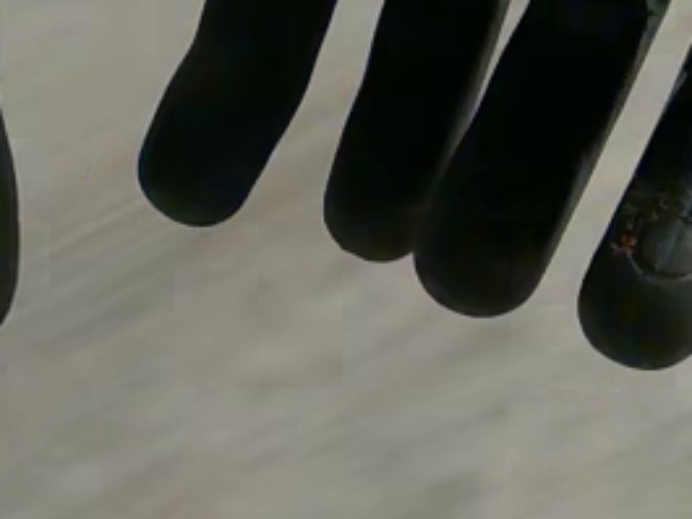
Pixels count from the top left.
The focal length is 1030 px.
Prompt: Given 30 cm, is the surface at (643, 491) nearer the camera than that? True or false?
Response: False

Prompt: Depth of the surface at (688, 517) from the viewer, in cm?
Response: Approximately 47.8 cm

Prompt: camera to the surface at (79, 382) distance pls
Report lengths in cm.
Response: Approximately 51.1 cm

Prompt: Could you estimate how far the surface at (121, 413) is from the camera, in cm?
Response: Approximately 50.5 cm

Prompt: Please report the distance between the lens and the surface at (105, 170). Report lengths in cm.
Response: Approximately 55.4 cm

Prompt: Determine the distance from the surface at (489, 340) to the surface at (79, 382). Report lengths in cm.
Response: Approximately 20.6 cm

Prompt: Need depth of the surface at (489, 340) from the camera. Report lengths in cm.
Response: Approximately 51.3 cm

